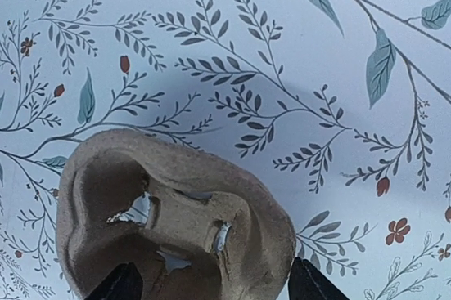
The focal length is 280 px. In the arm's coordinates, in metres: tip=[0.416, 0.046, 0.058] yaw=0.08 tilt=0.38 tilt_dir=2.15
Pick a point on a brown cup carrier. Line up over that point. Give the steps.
Brown cup carrier: at (210, 252)
Where the gripper would land: (229, 225)
Offset right in the image ≈ -0.012 m
Offset up in the image ≈ -0.019 m
Image right, in the arm's axes = (cos(yaw), sin(yaw)) = (cos(0.08), sin(0.08)) = (0.997, 0.080)
Image up, in the arm's axes = (-sin(yaw), cos(yaw)) = (-0.080, 0.997)
Move = offset right × image right + offset up × image up = -0.012 × (0.997, 0.080) + (-0.019) × (-0.080, 0.997) = (-0.010, -0.020) m
Target = tip + move = (0.416, 0.046) + (-0.010, -0.020) = (0.406, 0.026) m
Distance to move = √((-0.010)² + (-0.020)²) = 0.022 m
Lined up before moving (within 0.02 m)? 0.022 ≥ 0.02, so no
